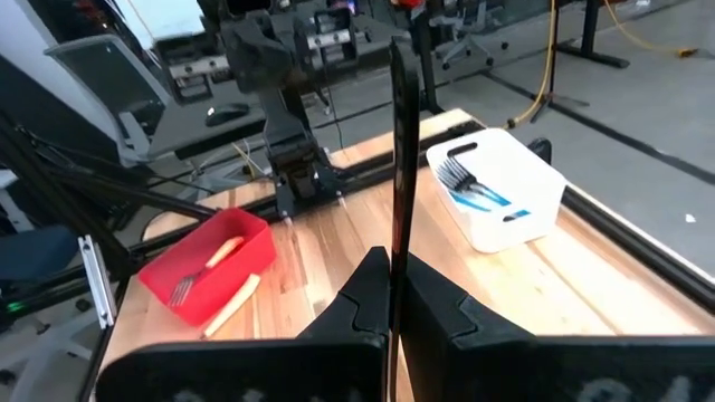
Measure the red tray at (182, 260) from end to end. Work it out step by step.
Real size: about 18.6 cm
Edges: (164, 304), (258, 219)
Size in pixels = sqrt((258 - 164)^2 + (304 - 219)^2) = 127 px
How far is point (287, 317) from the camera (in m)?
0.509
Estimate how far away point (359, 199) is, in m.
0.692
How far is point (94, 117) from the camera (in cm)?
284.1
